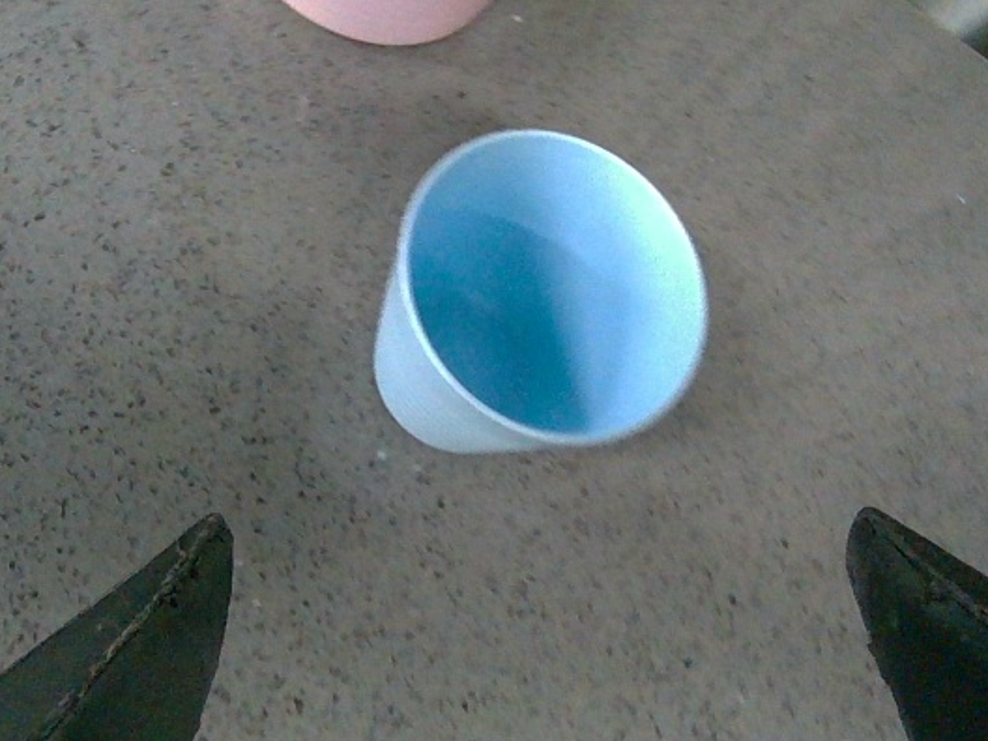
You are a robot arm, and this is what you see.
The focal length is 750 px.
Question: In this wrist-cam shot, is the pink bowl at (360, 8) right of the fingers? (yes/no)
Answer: no

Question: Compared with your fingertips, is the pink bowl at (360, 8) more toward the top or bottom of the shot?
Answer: top

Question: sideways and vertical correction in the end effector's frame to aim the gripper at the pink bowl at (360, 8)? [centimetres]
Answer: left by 4.7 centimetres, then up by 4.9 centimetres

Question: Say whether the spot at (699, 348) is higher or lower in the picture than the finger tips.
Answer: higher

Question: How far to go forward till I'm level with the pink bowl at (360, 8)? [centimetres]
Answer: 19.5 centimetres

